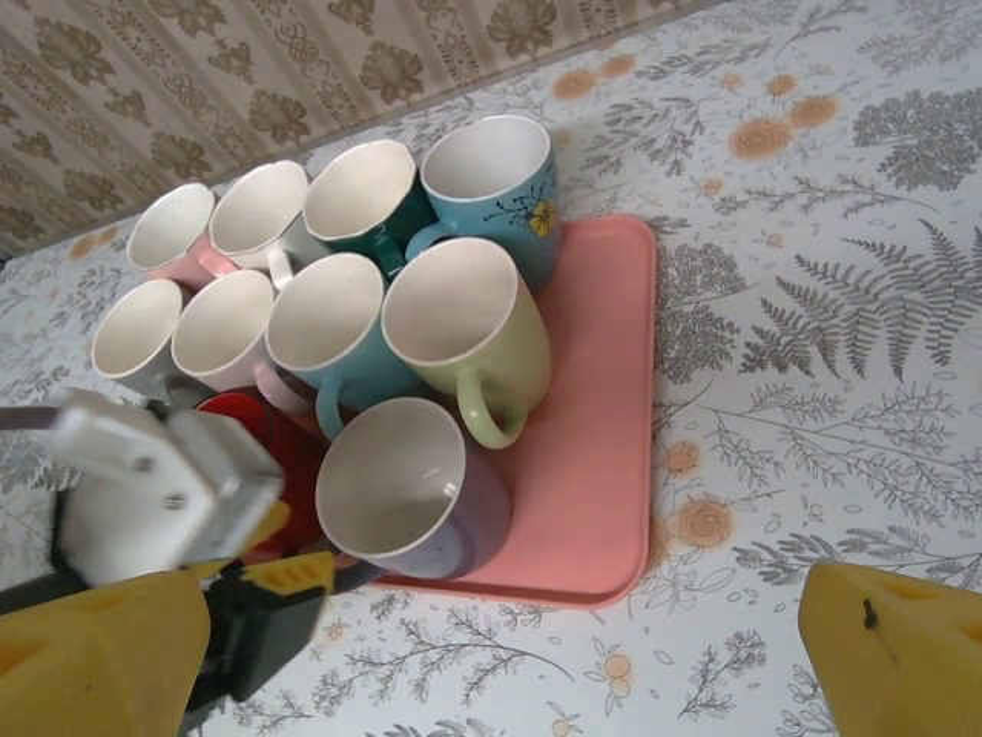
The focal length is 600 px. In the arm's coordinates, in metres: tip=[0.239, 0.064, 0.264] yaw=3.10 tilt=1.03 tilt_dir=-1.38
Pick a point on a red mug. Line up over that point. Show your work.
Red mug: pixel (298, 452)
Spot straight below the gripper: (684, 686)
Offset right in the picture ≈ -0.202 m
Offset up in the picture ≈ 0.132 m
Picture right, in the arm's axes = (cos(yaw), sin(yaw)) = (cos(3.10), sin(3.10)) = (-0.999, 0.042)
Picture up, in the arm's axes = (-sin(yaw), cos(yaw)) = (-0.042, -0.999)
Move = offset right * picture right + offset up * picture up = -0.202 * (-0.999, 0.042) + 0.132 * (-0.042, -0.999) = (0.196, -0.140) m
New position = tip + move = (0.239, 0.064) + (0.196, -0.140) = (0.435, -0.076) m
Distance to move = sqrt(0.196^2 + (-0.140)^2) = 0.241 m
Lined up already (within 0.02 m)? 0.241 >= 0.02, so no
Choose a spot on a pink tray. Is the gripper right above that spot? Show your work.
Pink tray: pixel (577, 467)
Spot straight below the gripper: (684, 686)
Offset right in the picture ≈ -0.043 m
Offset up in the picture ≈ 0.120 m
Picture right, in the arm's axes = (cos(yaw), sin(yaw)) = (cos(3.10), sin(3.10)) = (-0.999, 0.042)
Picture up, in the arm's axes = (-sin(yaw), cos(yaw)) = (-0.042, -0.999)
Move = offset right * picture right + offset up * picture up = -0.043 * (-0.999, 0.042) + 0.120 * (-0.042, -0.999) = (0.038, -0.122) m
New position = tip + move = (0.239, 0.064) + (0.038, -0.122) = (0.277, -0.058) m
Distance to move = sqrt(0.038^2 + (-0.122)^2) = 0.128 m
Lined up (within 0.02 m)? 0.128 >= 0.02, so no
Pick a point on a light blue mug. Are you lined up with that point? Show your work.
Light blue mug: pixel (326, 338)
Spot straight below the gripper: (684, 686)
Offset right in the picture ≈ -0.177 m
Offset up in the picture ≈ 0.197 m
Picture right, in the arm's axes = (cos(yaw), sin(yaw)) = (cos(3.10), sin(3.10)) = (-0.999, 0.042)
Picture up, in the arm's axes = (-sin(yaw), cos(yaw)) = (-0.042, -0.999)
Move = offset right * picture right + offset up * picture up = -0.177 * (-0.999, 0.042) + 0.197 * (-0.042, -0.999) = (0.169, -0.204) m
New position = tip + move = (0.239, 0.064) + (0.169, -0.204) = (0.408, -0.140) m
Distance to move = sqrt(0.169^2 + (-0.204)^2) = 0.265 m
Lined up (within 0.02 m)? 0.265 >= 0.02, so no
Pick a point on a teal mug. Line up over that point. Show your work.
Teal mug: pixel (365, 206)
Spot straight below the gripper: (684, 686)
Offset right in the picture ≈ -0.151 m
Offset up in the picture ≈ 0.292 m
Picture right, in the arm's axes = (cos(yaw), sin(yaw)) = (cos(3.10), sin(3.10)) = (-0.999, 0.042)
Picture up, in the arm's axes = (-sin(yaw), cos(yaw)) = (-0.042, -0.999)
Move = offset right * picture right + offset up * picture up = -0.151 * (-0.999, 0.042) + 0.292 * (-0.042, -0.999) = (0.139, -0.298) m
New position = tip + move = (0.239, 0.064) + (0.139, -0.298) = (0.378, -0.234) m
Distance to move = sqrt(0.139^2 + (-0.298)^2) = 0.329 m
Lined up already (within 0.02 m)? 0.329 >= 0.02, so no
